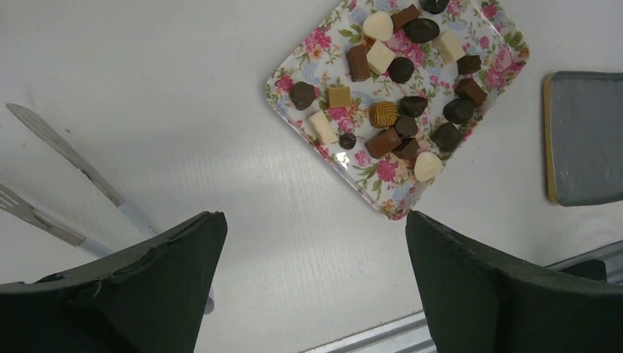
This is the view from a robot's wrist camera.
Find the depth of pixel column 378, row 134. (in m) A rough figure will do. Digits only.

0.36

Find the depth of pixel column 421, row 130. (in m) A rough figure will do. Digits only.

0.38

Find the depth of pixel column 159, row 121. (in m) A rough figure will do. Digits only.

0.30

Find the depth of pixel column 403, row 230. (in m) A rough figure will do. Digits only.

0.38

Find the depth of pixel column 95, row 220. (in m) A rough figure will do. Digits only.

0.29

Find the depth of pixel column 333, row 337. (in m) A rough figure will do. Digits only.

0.36

